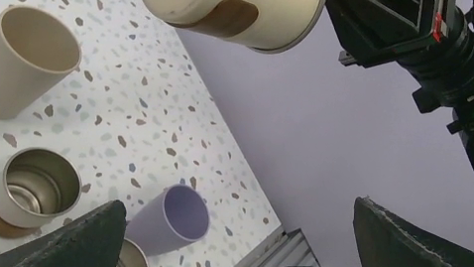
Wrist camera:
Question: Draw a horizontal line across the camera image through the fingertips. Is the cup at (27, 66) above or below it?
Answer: above

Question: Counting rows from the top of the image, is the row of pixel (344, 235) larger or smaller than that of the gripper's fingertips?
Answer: larger

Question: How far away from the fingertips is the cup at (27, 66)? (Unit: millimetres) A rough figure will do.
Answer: 351 mm

